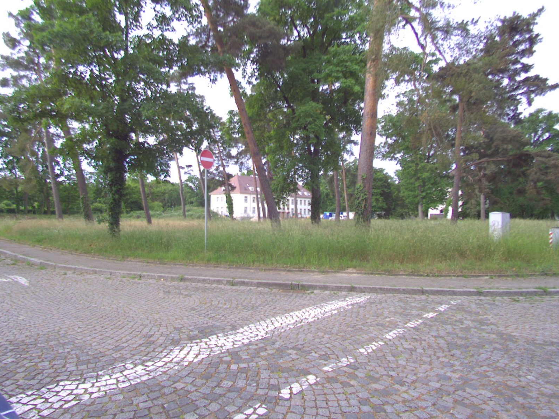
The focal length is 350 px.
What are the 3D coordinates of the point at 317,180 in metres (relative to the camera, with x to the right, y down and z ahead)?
(2.17, -1.63, 20.27)

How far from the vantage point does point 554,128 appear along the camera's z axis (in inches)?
3179

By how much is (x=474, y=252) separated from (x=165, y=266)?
8.41 m

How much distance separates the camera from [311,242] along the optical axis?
969 cm

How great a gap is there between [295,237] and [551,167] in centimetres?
2248

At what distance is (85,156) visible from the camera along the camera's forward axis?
47.1 feet

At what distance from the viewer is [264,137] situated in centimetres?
2181

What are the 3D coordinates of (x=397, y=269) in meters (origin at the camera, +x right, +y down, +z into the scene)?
(2.95, 1.45, 8.98)

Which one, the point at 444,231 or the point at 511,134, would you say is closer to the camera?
the point at 444,231

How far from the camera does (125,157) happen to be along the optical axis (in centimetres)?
1347

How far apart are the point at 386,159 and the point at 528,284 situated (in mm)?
7946

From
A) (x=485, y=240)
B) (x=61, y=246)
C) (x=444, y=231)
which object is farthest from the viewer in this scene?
(x=61, y=246)

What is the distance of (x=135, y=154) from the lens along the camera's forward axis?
1313cm

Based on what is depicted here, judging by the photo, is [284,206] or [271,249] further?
[284,206]

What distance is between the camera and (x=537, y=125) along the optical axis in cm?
8309

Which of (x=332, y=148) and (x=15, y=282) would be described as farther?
(x=332, y=148)

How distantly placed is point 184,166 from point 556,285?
173 feet

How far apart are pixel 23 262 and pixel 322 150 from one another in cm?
1884

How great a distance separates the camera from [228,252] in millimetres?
10017

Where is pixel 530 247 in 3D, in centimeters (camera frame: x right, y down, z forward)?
(692, 103, 1015)

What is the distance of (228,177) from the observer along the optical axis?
61.5 meters

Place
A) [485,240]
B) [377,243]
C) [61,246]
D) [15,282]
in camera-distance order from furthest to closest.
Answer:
[61,246]
[485,240]
[377,243]
[15,282]

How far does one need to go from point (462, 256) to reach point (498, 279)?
1281mm
